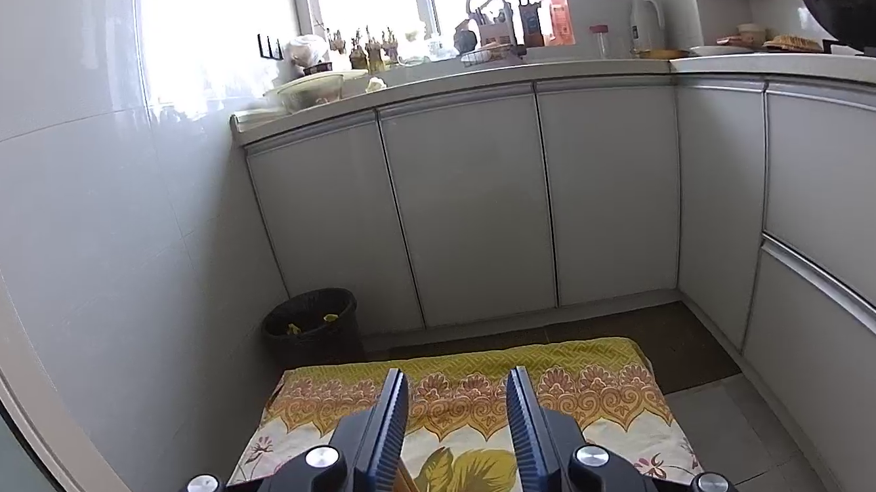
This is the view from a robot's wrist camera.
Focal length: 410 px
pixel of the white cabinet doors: x=472, y=208
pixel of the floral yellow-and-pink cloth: x=466, y=374
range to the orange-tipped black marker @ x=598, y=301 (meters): not in view
